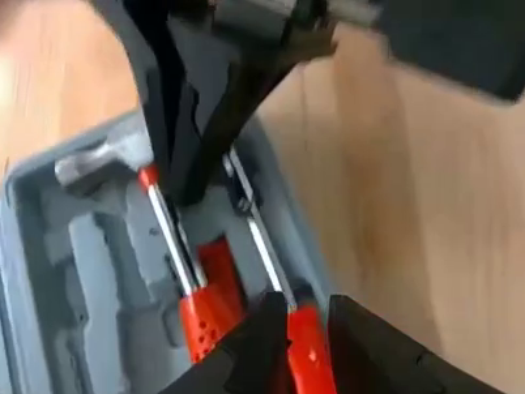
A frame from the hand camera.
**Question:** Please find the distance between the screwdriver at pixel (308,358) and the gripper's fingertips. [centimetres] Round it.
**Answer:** 5

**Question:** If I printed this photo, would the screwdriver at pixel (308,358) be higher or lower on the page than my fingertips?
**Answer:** lower

